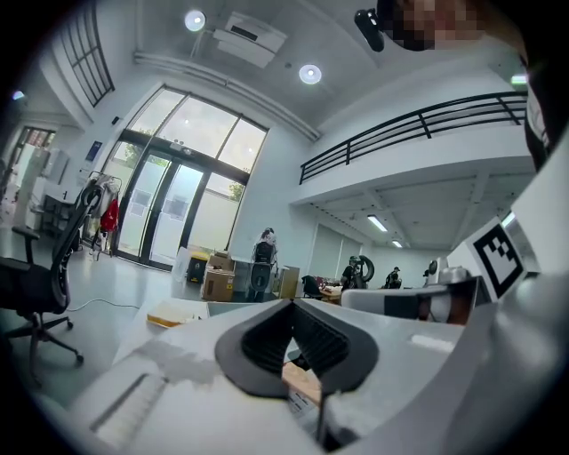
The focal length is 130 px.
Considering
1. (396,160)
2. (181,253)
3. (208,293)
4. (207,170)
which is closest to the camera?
(396,160)

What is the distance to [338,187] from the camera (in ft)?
7.740

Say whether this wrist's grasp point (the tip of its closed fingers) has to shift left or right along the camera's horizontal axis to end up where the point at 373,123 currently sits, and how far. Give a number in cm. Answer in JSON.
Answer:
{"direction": "right", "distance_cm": 175.3}

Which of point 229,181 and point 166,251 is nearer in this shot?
point 166,251

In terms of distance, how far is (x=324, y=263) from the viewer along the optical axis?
446.2 centimetres

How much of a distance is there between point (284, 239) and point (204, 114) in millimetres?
4110

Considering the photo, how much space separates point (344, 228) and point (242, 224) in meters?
3.699

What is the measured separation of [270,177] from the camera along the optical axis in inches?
134.31

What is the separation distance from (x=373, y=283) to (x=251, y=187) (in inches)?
249.14

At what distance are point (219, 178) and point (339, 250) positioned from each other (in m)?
4.588

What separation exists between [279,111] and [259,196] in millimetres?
2594

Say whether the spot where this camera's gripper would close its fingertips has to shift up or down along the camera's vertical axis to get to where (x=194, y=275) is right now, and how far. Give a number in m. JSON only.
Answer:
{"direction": "down", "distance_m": 0.893}

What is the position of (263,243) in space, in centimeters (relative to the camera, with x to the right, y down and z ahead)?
(-40.8, 28.9, 235.2)

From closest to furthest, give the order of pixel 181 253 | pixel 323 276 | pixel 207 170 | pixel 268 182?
pixel 181 253 → pixel 207 170 → pixel 268 182 → pixel 323 276

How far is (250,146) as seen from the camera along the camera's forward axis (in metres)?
3.367

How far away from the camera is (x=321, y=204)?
373.0 cm

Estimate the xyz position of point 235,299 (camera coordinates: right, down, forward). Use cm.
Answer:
(-95.9, 133.4, 224.6)

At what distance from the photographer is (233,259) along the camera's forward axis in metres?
2.479

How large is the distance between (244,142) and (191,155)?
1453mm

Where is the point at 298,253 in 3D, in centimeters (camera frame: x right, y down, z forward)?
(33.8, 75.6, 383.9)

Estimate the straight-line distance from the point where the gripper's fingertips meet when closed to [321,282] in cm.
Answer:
413.6

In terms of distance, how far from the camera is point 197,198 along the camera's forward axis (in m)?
2.659

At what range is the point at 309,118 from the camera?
138.52 inches

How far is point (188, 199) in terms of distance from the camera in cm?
253.9

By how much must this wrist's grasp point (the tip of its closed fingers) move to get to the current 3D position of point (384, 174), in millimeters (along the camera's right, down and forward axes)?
(1418, -830, 1521)
